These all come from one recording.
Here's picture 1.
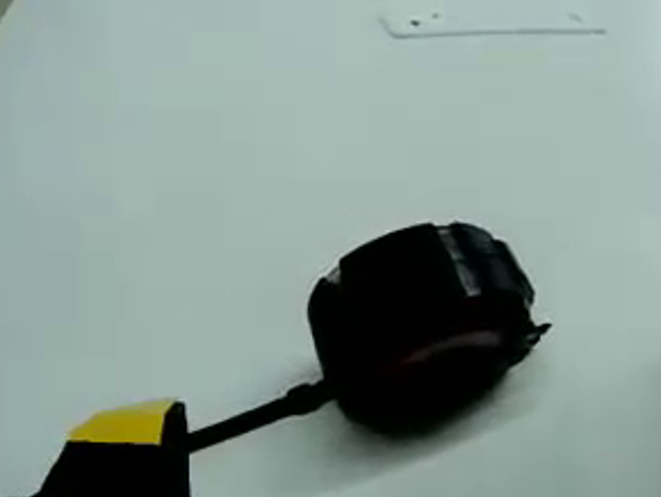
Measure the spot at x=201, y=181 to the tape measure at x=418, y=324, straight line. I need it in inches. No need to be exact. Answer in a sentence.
They're about 8 in apart.
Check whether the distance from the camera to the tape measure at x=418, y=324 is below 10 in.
Yes
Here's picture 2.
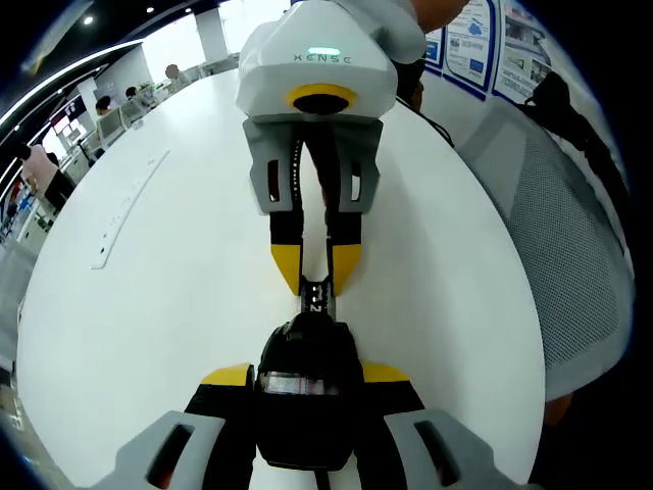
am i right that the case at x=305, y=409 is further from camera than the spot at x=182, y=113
No
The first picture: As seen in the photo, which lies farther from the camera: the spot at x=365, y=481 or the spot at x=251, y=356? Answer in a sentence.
The spot at x=251, y=356 is farther.
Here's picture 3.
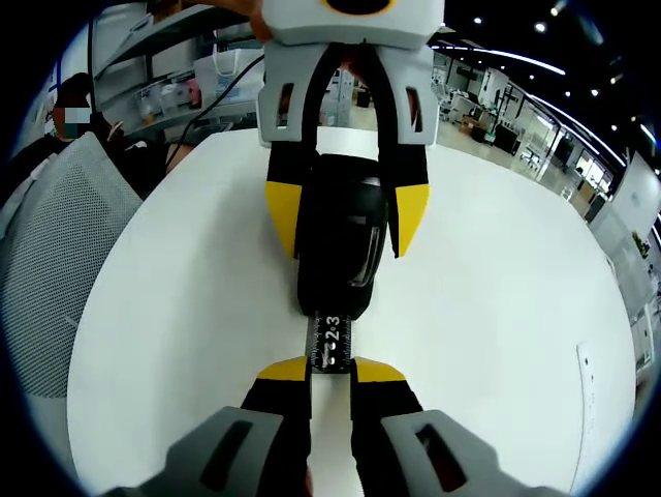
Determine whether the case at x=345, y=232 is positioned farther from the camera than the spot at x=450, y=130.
No
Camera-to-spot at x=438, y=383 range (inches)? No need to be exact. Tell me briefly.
Around 5 in.
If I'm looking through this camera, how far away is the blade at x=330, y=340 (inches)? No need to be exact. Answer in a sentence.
It's about 5 in away.
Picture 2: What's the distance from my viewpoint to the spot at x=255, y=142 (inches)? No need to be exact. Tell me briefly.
5 in, roughly.
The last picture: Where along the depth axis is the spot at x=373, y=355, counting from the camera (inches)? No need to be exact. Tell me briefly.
Around 5 in.
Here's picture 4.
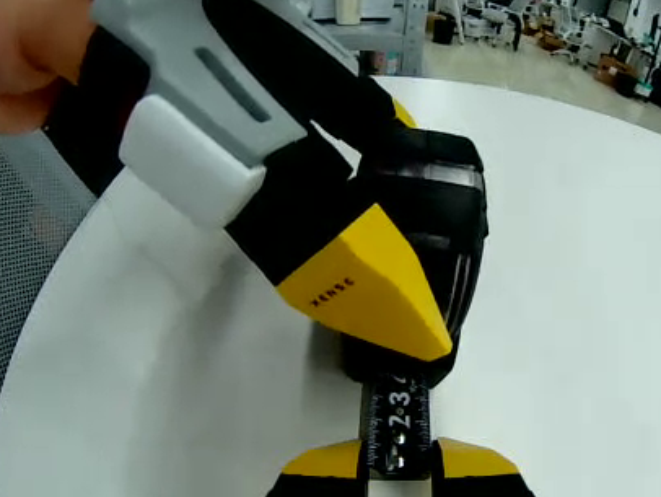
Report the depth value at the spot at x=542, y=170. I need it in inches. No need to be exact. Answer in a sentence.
I'd say 10 in.
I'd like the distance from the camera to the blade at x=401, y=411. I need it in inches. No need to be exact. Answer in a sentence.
The blade at x=401, y=411 sits about 4 in away.
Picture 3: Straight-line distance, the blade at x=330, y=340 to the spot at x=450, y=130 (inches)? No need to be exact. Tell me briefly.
About 174 in.
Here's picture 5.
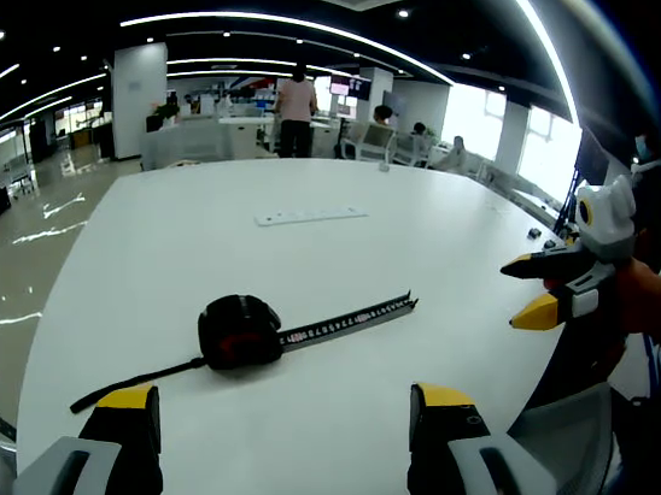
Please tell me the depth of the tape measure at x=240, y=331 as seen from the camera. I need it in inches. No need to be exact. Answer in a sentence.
It's roughly 9 in from the lens.
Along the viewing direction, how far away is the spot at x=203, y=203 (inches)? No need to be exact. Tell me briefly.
Depth: 24 in.
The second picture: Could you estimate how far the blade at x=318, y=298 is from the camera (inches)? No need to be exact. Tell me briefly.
Around 7 in.
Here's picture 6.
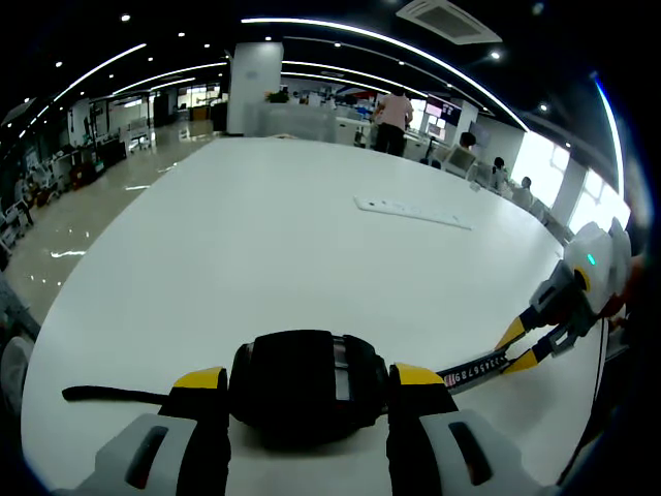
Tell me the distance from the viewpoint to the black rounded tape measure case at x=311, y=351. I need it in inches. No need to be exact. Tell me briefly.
Around 3 in.
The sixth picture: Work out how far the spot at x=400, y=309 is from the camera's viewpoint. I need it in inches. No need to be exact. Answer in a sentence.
The camera is 9 in from the spot at x=400, y=309.
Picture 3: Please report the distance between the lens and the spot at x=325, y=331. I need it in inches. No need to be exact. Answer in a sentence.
It's roughly 5 in from the lens.
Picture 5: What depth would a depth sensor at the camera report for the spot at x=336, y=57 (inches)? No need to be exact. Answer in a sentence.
It's 215 in away.
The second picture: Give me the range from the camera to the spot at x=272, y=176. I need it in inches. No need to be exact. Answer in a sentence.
It's 5 in away.
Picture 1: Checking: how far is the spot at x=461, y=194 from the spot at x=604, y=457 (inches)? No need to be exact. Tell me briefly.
Approximately 7 in.
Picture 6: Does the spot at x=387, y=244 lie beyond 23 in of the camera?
No
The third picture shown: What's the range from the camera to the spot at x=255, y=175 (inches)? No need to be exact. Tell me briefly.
Depth: 10 in.
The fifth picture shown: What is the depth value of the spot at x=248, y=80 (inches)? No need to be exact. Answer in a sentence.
I'd estimate 204 in.
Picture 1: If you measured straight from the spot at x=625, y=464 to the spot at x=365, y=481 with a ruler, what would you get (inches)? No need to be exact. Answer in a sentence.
It comes to 5 in.
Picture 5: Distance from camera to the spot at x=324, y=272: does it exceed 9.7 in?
Yes
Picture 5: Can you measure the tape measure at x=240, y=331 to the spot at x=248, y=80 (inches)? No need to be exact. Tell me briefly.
Somewhere around 268 in.
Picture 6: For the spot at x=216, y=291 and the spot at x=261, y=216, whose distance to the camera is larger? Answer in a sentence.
The spot at x=261, y=216 is farther.
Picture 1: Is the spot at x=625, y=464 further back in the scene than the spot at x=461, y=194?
No
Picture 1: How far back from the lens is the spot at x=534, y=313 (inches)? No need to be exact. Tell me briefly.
Maybe 9 in.
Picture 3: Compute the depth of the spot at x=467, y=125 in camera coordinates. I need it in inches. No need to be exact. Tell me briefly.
Maybe 122 in.
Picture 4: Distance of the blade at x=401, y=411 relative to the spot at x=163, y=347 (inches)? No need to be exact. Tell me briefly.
About 5 in.
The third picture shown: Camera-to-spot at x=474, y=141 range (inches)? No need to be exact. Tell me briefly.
120 in from the camera.
